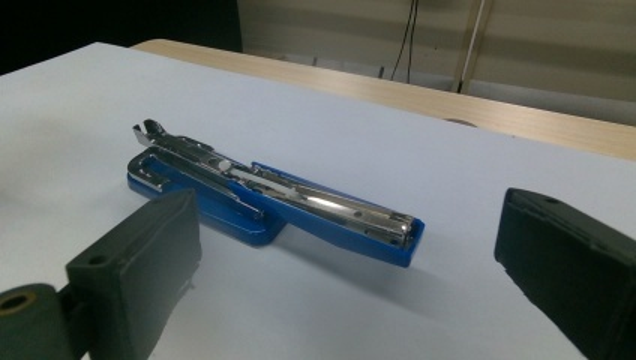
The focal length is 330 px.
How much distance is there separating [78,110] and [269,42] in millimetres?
1327

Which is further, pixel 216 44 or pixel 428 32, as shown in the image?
pixel 428 32

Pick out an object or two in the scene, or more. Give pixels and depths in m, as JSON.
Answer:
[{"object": "stapler", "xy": [278, 198], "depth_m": 0.185}]

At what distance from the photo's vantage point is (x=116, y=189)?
0.799 ft

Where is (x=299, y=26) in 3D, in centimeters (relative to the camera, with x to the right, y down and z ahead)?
(-8.1, -67.4, 143.1)

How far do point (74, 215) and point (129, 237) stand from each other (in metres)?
0.208

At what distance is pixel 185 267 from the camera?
82 millimetres

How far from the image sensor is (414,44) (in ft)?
4.279

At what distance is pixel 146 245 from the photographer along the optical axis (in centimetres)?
6.6

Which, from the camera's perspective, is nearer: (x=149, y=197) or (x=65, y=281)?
(x=65, y=281)

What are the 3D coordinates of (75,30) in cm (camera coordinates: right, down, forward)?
(-57.3, -35.2, 76.7)

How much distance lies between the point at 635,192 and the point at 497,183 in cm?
8.7

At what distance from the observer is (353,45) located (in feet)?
4.539

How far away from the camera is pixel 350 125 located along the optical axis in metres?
0.298

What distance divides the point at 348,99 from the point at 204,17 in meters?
0.954

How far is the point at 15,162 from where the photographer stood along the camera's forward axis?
0.275 metres

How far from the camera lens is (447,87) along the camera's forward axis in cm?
135.9

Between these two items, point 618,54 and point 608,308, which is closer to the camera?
point 608,308
